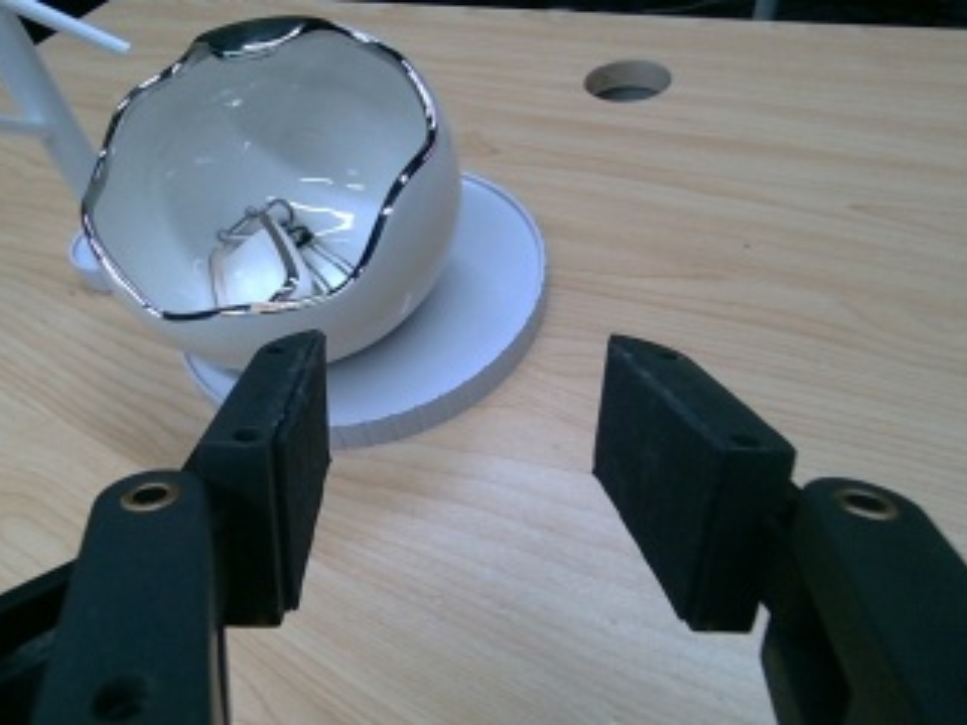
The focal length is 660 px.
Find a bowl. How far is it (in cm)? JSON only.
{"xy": [270, 203], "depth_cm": 29.4}
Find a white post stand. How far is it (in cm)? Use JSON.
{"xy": [43, 122], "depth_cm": 29.3}
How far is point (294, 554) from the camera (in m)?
0.078
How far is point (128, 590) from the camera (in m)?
0.055
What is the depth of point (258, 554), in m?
0.075
